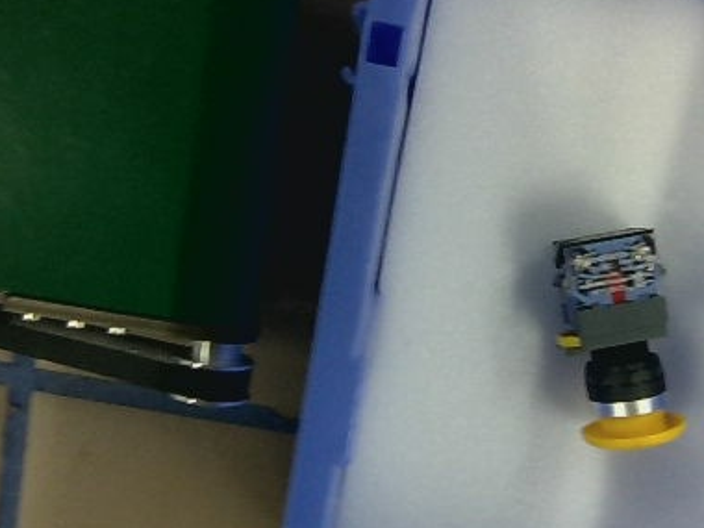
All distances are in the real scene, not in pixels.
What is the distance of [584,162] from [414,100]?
69 mm

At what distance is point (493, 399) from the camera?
13.15 inches

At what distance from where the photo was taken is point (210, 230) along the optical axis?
0.290 m

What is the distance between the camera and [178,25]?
284 mm

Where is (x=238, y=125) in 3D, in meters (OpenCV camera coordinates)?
(-0.037, -0.045, 0.287)

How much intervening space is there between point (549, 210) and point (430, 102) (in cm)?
6.1

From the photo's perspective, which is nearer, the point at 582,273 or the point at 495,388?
the point at 582,273

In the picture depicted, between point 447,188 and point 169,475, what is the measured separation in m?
0.171

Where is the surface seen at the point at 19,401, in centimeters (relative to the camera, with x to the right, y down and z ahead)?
(-13.8, 5.8, 37.4)

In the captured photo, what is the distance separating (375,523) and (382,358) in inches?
2.63

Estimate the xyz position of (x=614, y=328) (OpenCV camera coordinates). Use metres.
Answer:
(0.093, 0.023, 0.297)

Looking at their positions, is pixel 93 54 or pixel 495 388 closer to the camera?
pixel 93 54

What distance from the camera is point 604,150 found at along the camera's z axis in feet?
1.056

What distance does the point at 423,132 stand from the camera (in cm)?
32.4

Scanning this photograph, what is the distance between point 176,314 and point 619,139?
174mm

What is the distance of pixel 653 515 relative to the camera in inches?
13.20

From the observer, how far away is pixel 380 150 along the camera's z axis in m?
0.218

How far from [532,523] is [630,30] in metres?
0.196

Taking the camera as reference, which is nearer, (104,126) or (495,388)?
(104,126)

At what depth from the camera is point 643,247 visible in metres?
0.296

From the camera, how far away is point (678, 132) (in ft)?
1.048
